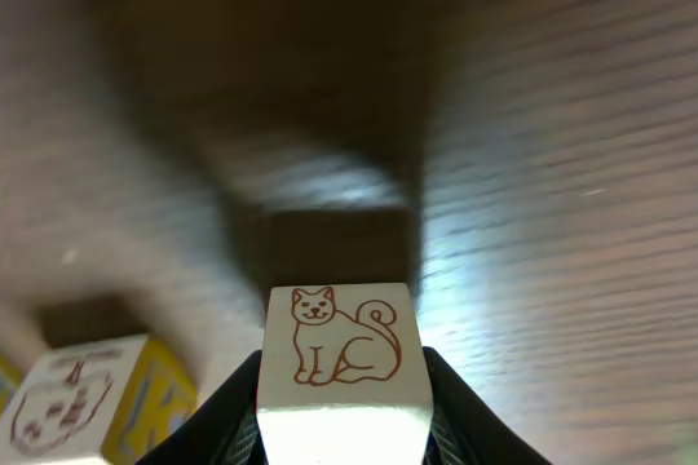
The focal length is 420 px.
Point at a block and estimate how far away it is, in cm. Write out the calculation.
Position in the image: (345, 398)
Opposite edges: (261, 375), (427, 372)
Size in pixels = √((427 - 261)² + (375 - 372)²) = 166 px
True size ≈ 3.2 cm
Distance from the camera = focal length · true size / size in pixels = 420 · 3.2 / 166 = 8.1 cm
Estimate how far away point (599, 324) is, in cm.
10.4
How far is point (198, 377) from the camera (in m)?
0.116
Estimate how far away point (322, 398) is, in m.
0.077
